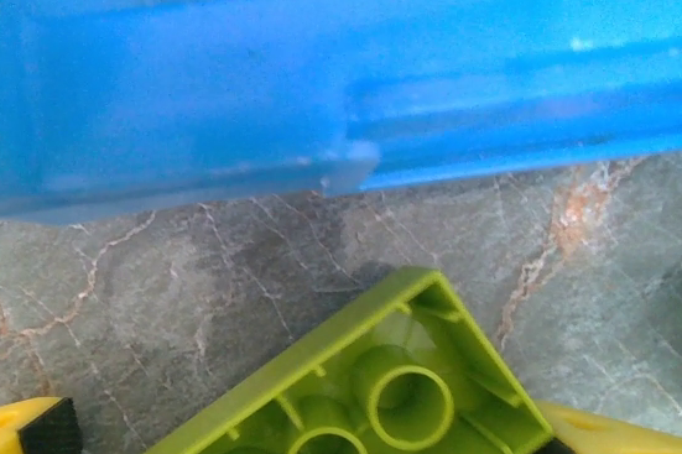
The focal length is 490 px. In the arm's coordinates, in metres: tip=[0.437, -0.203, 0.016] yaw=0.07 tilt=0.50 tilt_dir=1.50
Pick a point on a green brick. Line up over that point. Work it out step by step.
Green brick: pixel (336, 426)
Spot straight below the gripper: (286, 421)
Error right in the picture ≈ 0.007 m
Error up in the picture ≈ 0.005 m
Picture right, in the arm's axes = (cos(yaw), sin(yaw)) = (cos(0.07), sin(0.07)) = (0.998, 0.070)
Picture up, in the arm's axes = (-sin(yaw), cos(yaw)) = (-0.070, 0.998)
Move = error right * picture right + error up * picture up = 0.007 * (0.998, 0.070) + 0.005 * (-0.070, 0.998) = (0.007, 0.005) m
Target = tip + move = (0.437, -0.203) + (0.007, 0.005) = (0.444, -0.198) m
Distance to move = sqrt(0.007^2 + 0.005^2) = 0.009 m
Already lined up (within 0.02 m)? 0.009 < 0.02, so yes
